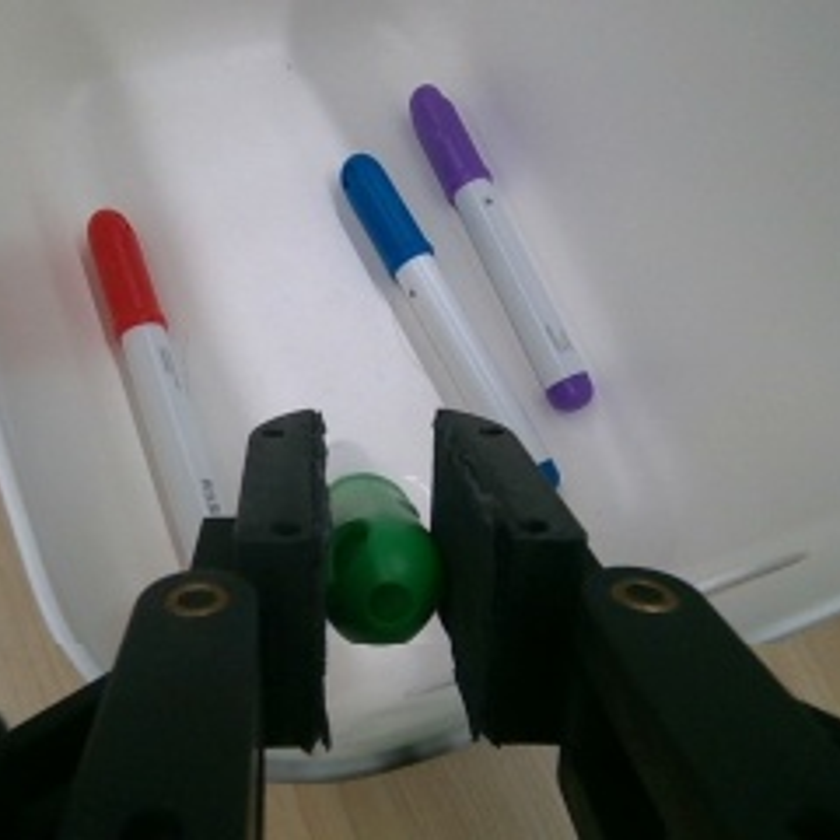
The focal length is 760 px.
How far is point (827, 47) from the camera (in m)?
0.164
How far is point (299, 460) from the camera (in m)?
0.092
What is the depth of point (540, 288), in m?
0.267
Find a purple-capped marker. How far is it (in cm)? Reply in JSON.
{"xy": [456, 162], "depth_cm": 27.7}
